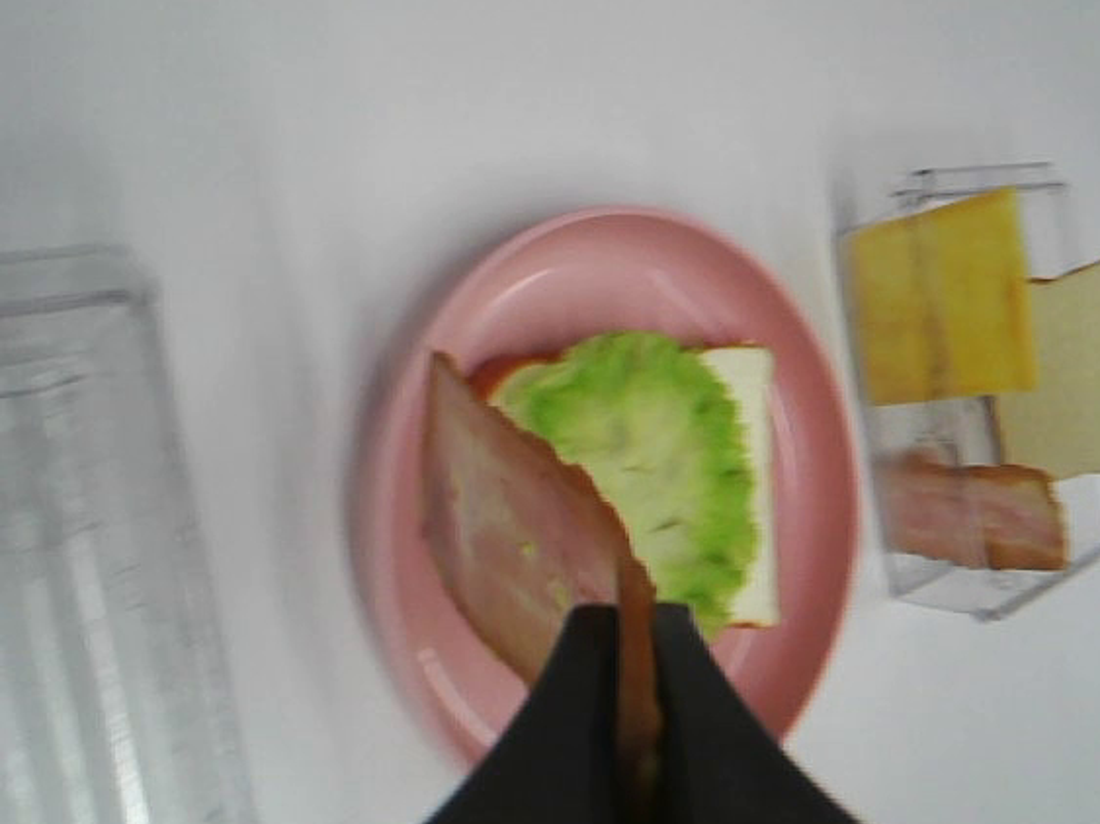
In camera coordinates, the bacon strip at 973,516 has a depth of 0.406 m.
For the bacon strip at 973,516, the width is 0.043 m.
